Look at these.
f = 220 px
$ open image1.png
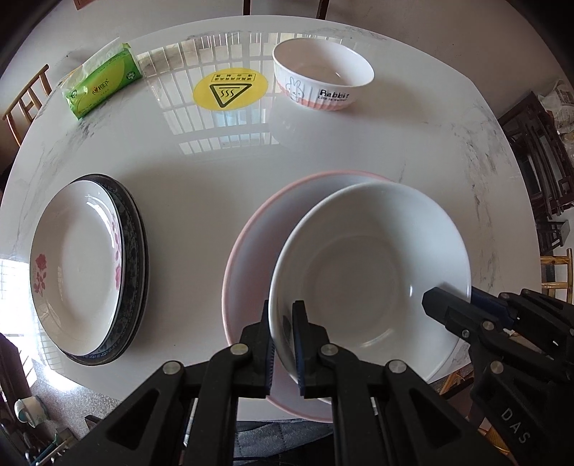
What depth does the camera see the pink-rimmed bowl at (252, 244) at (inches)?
about 4.4 inches

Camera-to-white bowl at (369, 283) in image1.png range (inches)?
about 5.8 inches

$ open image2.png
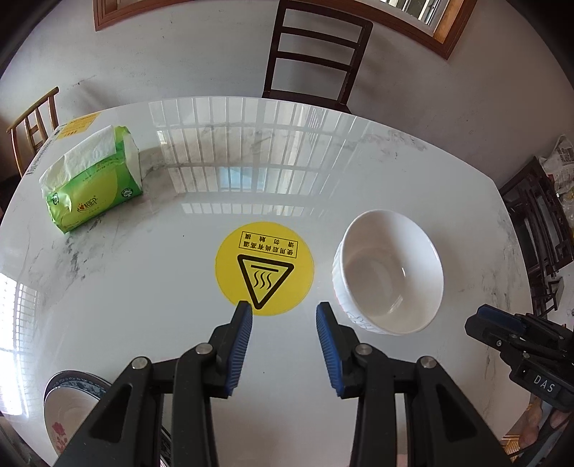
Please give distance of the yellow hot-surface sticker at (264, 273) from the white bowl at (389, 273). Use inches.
about 5.5 inches

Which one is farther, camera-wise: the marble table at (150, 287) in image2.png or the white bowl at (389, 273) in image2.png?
the white bowl

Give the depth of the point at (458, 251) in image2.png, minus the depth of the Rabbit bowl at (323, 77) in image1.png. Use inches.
2.1 inches

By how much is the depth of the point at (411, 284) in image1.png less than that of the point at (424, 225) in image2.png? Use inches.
5.6 inches

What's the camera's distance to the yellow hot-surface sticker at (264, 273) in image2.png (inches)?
about 8.5 inches

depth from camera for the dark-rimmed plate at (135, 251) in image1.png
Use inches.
about 6.0 inches

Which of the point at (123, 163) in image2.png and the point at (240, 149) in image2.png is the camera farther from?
the point at (240, 149) in image2.png

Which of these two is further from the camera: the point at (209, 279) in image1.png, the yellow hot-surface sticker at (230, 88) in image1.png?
the yellow hot-surface sticker at (230, 88) in image1.png

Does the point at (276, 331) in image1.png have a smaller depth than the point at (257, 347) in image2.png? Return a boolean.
true

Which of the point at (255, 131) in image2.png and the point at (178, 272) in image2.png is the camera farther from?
the point at (255, 131) in image2.png

